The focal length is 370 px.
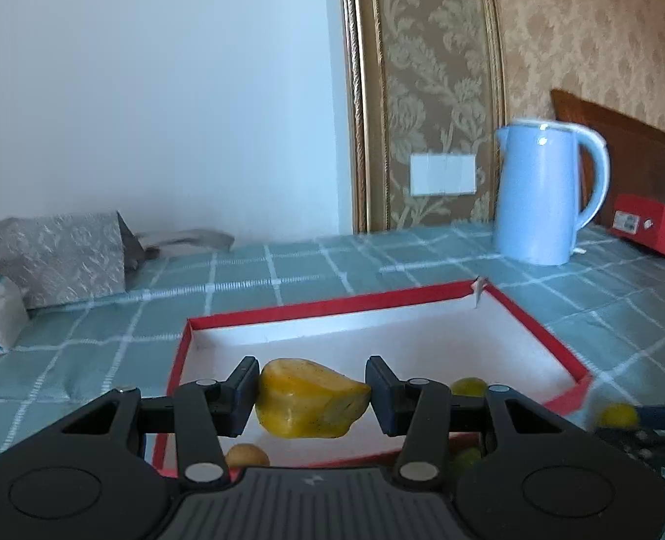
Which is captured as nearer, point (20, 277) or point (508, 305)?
point (508, 305)

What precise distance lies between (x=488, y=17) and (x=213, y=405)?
964 millimetres

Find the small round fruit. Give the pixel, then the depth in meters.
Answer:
[247,455], 0.189 meters

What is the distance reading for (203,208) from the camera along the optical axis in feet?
2.441

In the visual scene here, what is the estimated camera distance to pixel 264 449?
221 millimetres

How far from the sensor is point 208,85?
2.171 ft

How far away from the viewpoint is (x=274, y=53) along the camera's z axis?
0.675 meters

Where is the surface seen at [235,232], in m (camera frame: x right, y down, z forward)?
(-0.211, -0.083, 0.781)

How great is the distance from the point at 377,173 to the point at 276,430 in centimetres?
66.1

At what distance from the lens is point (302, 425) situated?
12.1cm

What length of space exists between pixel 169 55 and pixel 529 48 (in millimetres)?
925

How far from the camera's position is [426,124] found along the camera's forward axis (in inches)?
28.56

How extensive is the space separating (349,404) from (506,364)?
0.774ft

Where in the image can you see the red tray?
(541, 330)

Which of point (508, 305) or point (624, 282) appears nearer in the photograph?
point (508, 305)

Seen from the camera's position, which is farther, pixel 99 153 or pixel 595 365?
pixel 99 153

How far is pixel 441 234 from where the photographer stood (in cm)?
67.5

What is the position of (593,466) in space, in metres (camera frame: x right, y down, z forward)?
(0.053, 0.039, 0.052)

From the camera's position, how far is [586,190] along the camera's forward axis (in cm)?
80.8
